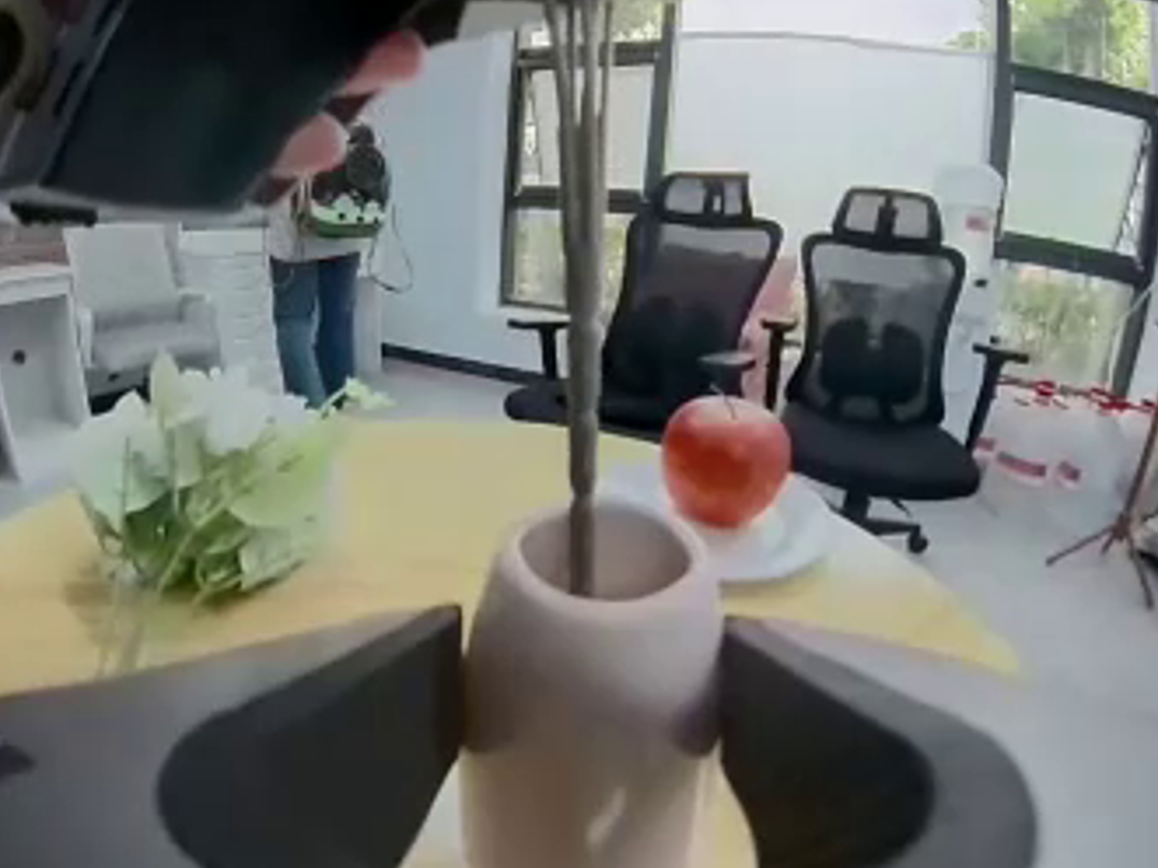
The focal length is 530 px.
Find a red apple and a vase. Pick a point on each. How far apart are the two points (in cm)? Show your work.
Red apple: at (722, 453), depth: about 28.8 cm
Vase: at (592, 701), depth: about 7.3 cm
Gap in the image plane: about 6.8 cm
Depth gap = 28.8 - 7.3 = 21.5 cm
Total distance = sqrt(gap in the image plane^2 + depth gap^2) = sqrt(6.8^2 + 21.5^2) = 22.5 cm
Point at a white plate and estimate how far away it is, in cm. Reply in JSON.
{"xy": [792, 533], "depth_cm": 30.5}
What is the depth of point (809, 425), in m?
1.380
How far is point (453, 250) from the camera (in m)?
2.970
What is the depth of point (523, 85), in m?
2.833
